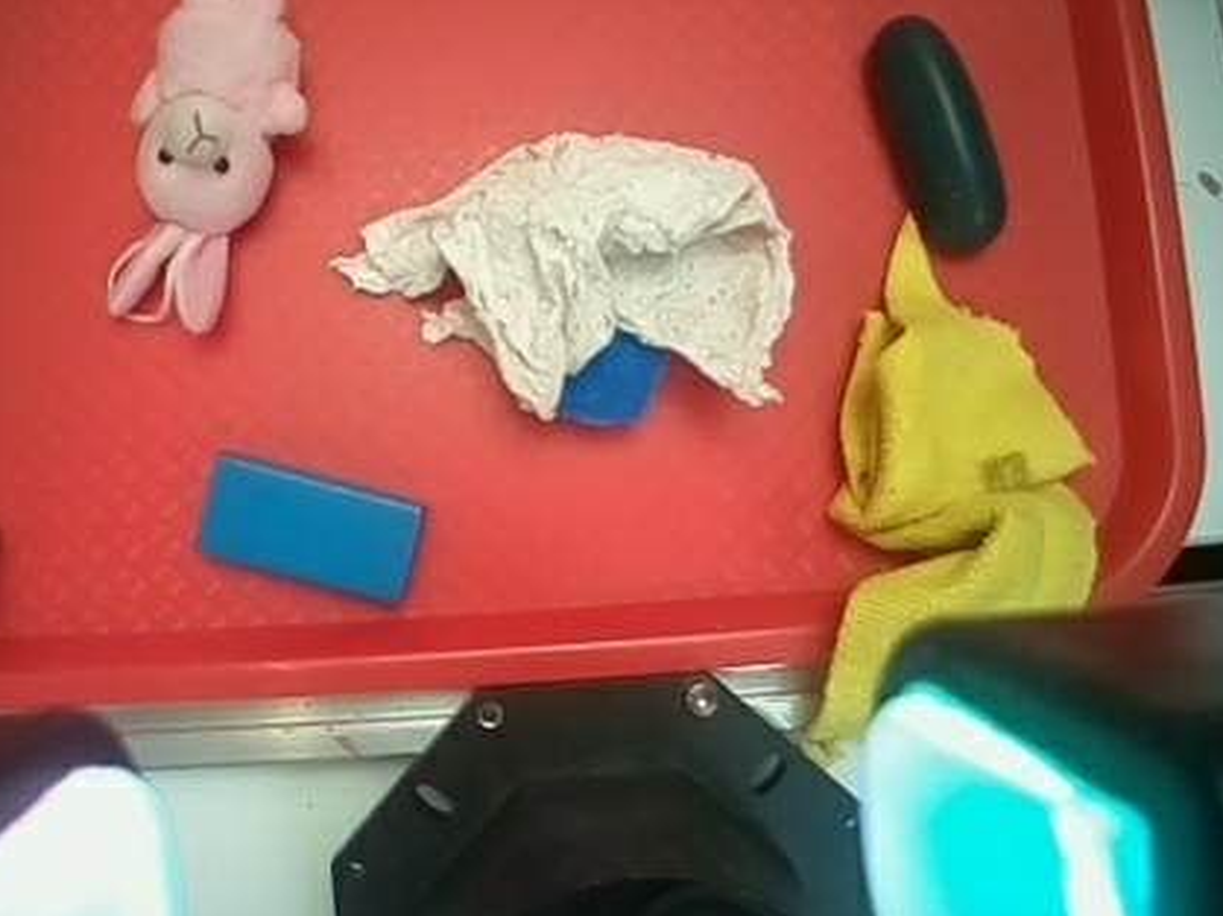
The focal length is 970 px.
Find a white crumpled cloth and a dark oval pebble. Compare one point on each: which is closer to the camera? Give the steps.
White crumpled cloth: pixel (595, 253), depth ~ 25.1 cm
Dark oval pebble: pixel (937, 130), depth ~ 27.8 cm
Depths: 25.1 < 27.8
Answer: white crumpled cloth
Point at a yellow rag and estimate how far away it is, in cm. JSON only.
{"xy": [958, 472], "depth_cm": 27.4}
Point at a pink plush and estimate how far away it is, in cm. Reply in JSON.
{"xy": [209, 124], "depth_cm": 26.0}
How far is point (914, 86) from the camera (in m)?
0.280
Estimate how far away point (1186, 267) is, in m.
0.286
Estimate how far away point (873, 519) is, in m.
0.272
